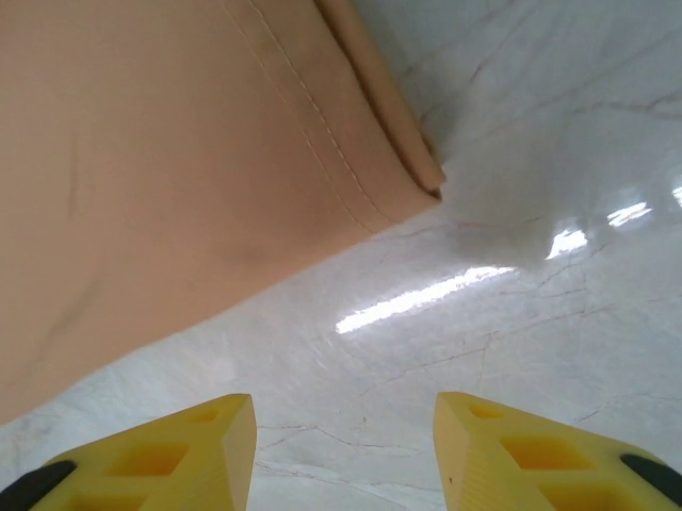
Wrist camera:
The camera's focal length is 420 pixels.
Measured in the wrist cam image, the tan cloth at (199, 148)'s vertical distance from the end effector's aim line is 1.9 in up.
Only counting the approach direction, the tan cloth is forward of the fingertip plane by 2.0 in.
To line up with the tan cloth, the gripper must shift left.
